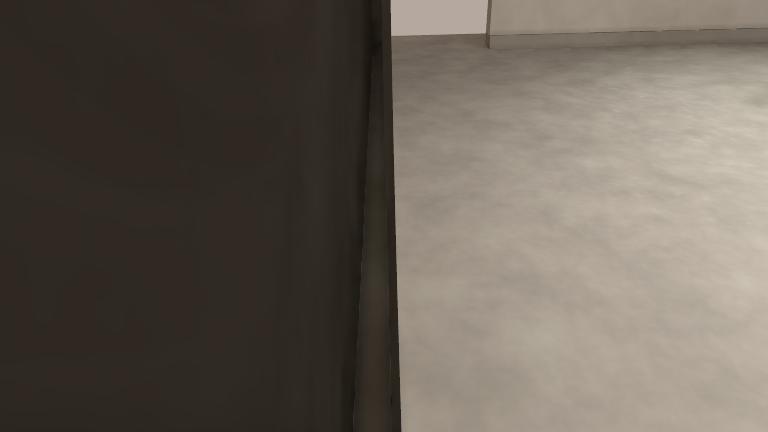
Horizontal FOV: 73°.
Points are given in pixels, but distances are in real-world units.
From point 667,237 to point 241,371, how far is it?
208.5 centimetres

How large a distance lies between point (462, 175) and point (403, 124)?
0.820 metres

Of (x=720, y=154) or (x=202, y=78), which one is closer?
(x=202, y=78)

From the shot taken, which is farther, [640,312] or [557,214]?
[557,214]

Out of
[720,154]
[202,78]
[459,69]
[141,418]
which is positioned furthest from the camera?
[459,69]

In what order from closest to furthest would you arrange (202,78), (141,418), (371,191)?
1. (141,418)
2. (202,78)
3. (371,191)

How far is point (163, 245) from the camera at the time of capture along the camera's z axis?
230 mm

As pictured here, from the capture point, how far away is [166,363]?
0.756 ft

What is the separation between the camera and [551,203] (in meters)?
2.310

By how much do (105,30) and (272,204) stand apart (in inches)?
10.71

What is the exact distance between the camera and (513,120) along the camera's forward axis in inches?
129.10

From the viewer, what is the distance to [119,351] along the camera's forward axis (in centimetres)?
19.1

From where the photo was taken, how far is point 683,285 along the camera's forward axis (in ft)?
5.822

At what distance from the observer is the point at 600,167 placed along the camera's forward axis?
103.53 inches

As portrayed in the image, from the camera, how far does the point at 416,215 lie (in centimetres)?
224.5

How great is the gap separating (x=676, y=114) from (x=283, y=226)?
137.20 inches

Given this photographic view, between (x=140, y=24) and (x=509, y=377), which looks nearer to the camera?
(x=140, y=24)

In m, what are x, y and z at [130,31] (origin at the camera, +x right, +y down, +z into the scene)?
(-0.100, -0.073, 0.205)

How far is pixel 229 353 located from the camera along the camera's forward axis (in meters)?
0.321

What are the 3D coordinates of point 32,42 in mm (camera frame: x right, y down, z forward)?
(-100, -49, 147)

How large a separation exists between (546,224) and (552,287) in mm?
436

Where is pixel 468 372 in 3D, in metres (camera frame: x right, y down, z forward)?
(0.238, 0.440, 1.456)

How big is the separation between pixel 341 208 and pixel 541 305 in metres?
0.884
